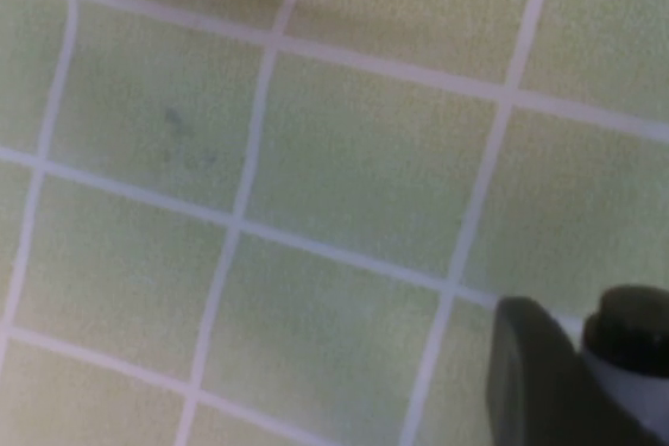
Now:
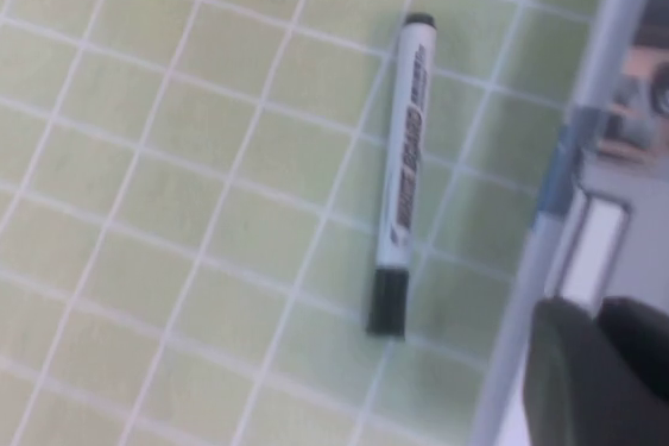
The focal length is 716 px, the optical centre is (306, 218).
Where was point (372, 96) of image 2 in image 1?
[427, 377]
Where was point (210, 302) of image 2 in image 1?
out of view
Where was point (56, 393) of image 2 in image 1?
out of view
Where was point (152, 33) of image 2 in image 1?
out of view
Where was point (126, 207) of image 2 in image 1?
out of view
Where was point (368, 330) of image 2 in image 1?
out of view
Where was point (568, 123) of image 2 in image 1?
out of view
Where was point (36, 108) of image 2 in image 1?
out of view
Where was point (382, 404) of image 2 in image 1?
out of view
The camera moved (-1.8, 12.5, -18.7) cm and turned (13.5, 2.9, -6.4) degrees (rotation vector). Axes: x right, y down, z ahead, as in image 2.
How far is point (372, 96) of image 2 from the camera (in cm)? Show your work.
Same point in image 1: (427, 377)
Lens distortion: small
Without the rotation = (427, 377) rotated by (-13.5, -2.9, 6.4) degrees = (369, 577)
Parallax in y = 577 − 96 = 481 px
Pixels from centre = 577 − 218 = 359 px
Depth = (focal length × move down − pixels from centre × move ahead) / parallax = (716 × 12.5 − 359 × (-18.7)) / 481 = (8950 − (-6713.3)) / 481 = 15663.3 / 481 = 32.6 cm
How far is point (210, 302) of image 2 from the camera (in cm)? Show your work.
Same point in image 1: out of view, so can't triangulate
Depth ≈ 32.6 cm
